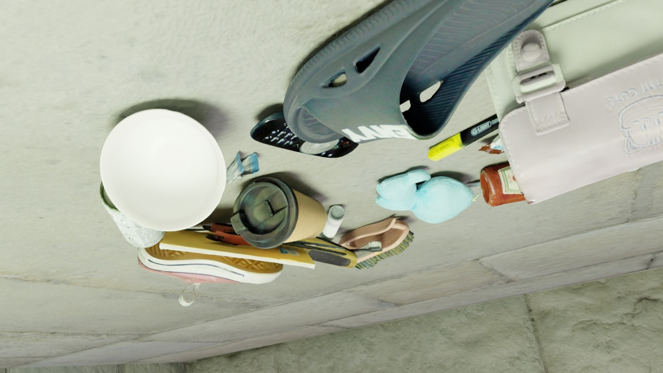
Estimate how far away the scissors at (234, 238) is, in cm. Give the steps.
Edge pixels: (201, 228), (346, 254)
Physical span across the view ~ 21.9 cm
Span in pixels = sqrt((346 - 201)**2 + (254 - 228)**2) = 147 px
Focal length ~ 540 px
Distance from the camera = focal length * physical span / span in pixels = 540 * 21.9 / 147 = 80.4 cm
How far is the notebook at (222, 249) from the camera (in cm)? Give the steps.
Edge pixels: (162, 238), (310, 257)
Physical span across the view ~ 21.5 cm
Span in pixels = sqrt((310 - 162)**2 + (257 - 238)**2) = 149 px
Distance from the camera = focal length * physical span / span in pixels = 540 * 21.5 / 149 = 77.9 cm
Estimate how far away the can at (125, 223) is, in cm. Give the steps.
Edge pixels: (99, 188), (163, 237)
Physical span across the view ~ 9.9 cm
Span in pixels = sqrt((163 - 99)**2 + (237 - 188)**2) = 81 px
Distance from the camera = focal length * physical span / span in pixels = 540 * 9.9 / 81 = 66.0 cm
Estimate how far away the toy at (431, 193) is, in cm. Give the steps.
Edge pixels: (380, 181), (465, 210)
Physical span across the view ~ 13.3 cm
Span in pixels = sqrt((465 - 380)**2 + (210 - 181)**2) = 90 px
Distance from the camera = focal length * physical span / span in pixels = 540 * 13.3 / 90 = 79.8 cm
